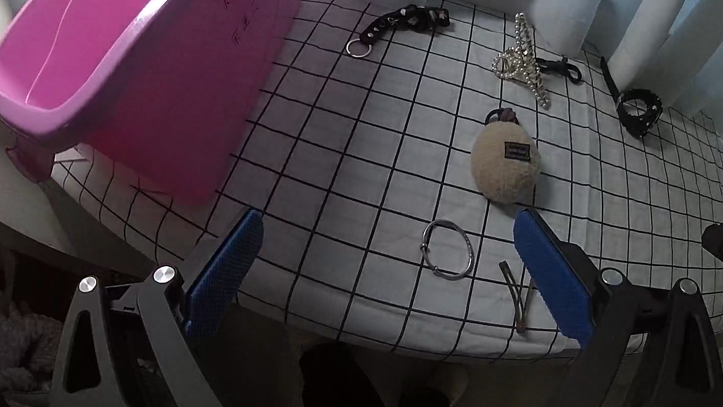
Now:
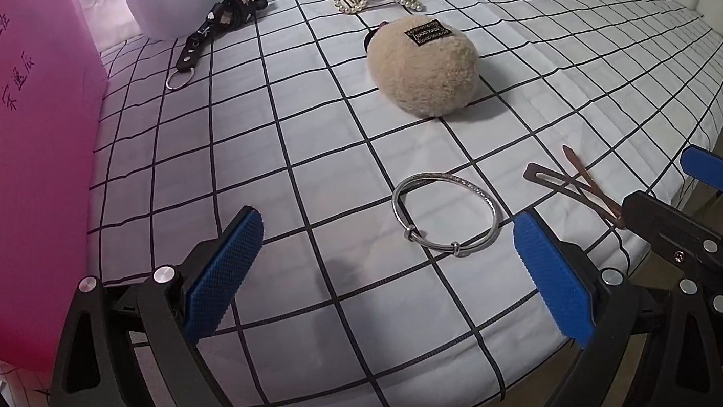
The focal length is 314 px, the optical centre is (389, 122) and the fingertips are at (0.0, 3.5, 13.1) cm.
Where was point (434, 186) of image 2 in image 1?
[453, 233]
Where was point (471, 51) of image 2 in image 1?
[531, 179]
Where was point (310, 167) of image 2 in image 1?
[403, 176]
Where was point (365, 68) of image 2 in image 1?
[475, 133]
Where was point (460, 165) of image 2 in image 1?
[475, 232]
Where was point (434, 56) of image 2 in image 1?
[507, 170]
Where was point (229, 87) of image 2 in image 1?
[388, 84]
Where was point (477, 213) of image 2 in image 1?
[460, 262]
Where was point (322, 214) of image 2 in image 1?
[391, 206]
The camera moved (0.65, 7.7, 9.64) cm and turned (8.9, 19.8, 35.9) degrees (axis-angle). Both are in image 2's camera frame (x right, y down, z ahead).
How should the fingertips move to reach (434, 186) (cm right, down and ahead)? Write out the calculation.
Same point in image 1: (453, 233)
Lens distortion: small
Corrected for the turn = (453, 233) rotated by (-8.9, -19.8, -35.9) degrees = (419, 254)
Disparity in y = 254 − 186 = 68 px
Pixels from centre = 254 − 122 = 132 px
Depth = (focal length × move down − pixels from centre × move ahead) ÷ disparity = (314 × 7.7 − 132 × 9.64) ÷ 68 = (2417.8 − 1272.48) ÷ 68 = 1145.32 ÷ 68 = 16.8 cm
Right of the camera = (x − centre x) × depth ÷ focal length = (434 − 389) × 16.8 ÷ 314 = 2.4 cm
Down from the camera = (y − centre y) × depth ÷ focal length = (186 − 122) × 16.8 ÷ 314 = 3.4 cm
Offset = (right, down, depth) − fingertips = (2.4, 3.4, 16.8) − (0.0, 3.5, 13.1) = (2.4, -0.1, 3.7) cm
Between the fingers? no
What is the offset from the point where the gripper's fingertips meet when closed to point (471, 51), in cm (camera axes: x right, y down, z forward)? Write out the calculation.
Same point in image 1: (531, 179)
Lens distortion: small
Corrected for the turn = (531, 179) rotated by (-8.9, -19.8, -35.9) degrees = (441, 163)
Disparity in y = 163 − 51 = 112 px
Pixels from centre = 163 − 122 = 41 px
Depth = (focal length × move down − pixels from centre × move ahead) ÷ disparity = (314 × 7.7 − 41 × 9.64) ÷ 112 = (2417.8 − 395.24) ÷ 112 = 2022.56 ÷ 112 = 18.1 cm
Right of the camera ≈ 4.9 cm
Down from the camera ≈ -4.2 cm
Offset = (right, down, depth) − fingertips = (4.9, -4.2, 18.1) − (0.0, 3.5, 13.1) = (4.9, -7.7, 5.0) cm
Between the fingers? no
